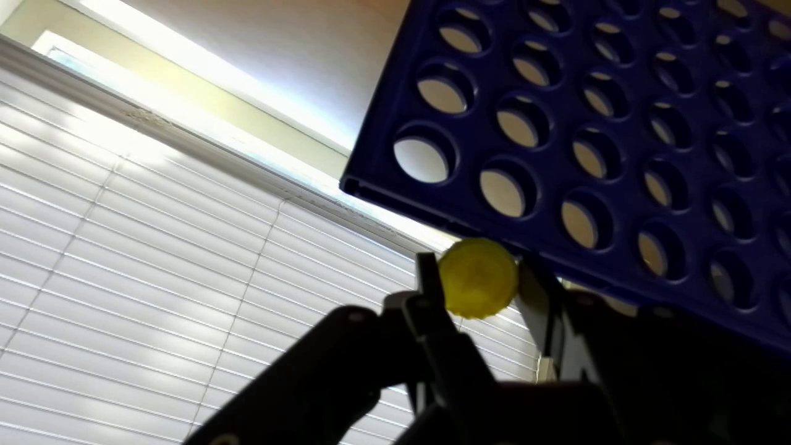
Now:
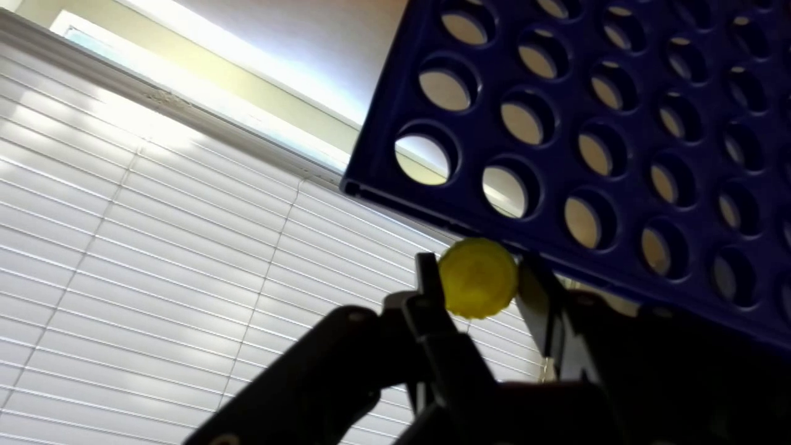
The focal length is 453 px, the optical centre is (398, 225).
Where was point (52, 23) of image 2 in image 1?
[34, 42]
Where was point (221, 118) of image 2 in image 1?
[202, 137]
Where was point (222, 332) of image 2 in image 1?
[194, 356]
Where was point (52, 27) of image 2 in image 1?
[34, 46]
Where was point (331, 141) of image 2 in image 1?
[313, 164]
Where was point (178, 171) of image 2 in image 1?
[155, 189]
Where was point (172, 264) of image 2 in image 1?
[143, 284]
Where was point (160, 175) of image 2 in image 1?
[136, 192]
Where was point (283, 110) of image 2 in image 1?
[265, 133]
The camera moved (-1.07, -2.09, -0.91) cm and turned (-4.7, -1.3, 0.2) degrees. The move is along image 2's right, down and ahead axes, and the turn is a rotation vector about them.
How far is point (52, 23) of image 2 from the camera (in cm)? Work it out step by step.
Same point in image 1: (34, 42)
Lens distortion: small
With the camera's turn undone = (34, 42) rotated by (4.7, 1.3, -0.2) degrees = (37, 2)
Shift in y = 2 - 23 = -21 px
Pixels from centre = 2 - 225 = -223 px
Depth = (focal length * move down - pixels from centre * move ahead) / shift = (453 * (-2.09) - (-223) * (-0.91)) / (-21) = (-946.77 - 202.93) / (-21) = -1149.7 / (-21) = 54.7 cm
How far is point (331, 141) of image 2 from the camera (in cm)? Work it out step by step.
Same point in image 1: (313, 164)
Lens distortion: small
With the camera's turn undone = (313, 164) rotated by (4.7, 1.3, -0.2) degrees = (322, 126)
Shift in y = 126 - 141 = -15 px
Pixels from centre = 126 - 225 = -99 px
Depth = (focal length * move down - pixels from centre * move ahead) / shift = (453 * (-2.09) - (-99) * (-0.91)) / (-15) = (-946.77 - 90.09) / (-15) = -1036.86 / (-15) = 69.1 cm
